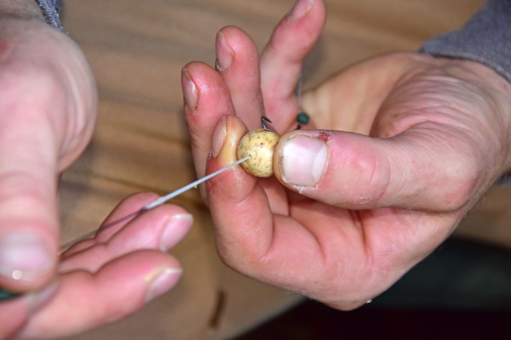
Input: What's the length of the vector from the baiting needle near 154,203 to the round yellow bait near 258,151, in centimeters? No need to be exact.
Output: It comes to 4 cm.
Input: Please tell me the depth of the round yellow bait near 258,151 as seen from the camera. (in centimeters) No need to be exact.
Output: Roughly 23 cm.
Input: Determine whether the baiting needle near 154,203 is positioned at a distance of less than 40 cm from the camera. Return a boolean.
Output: true
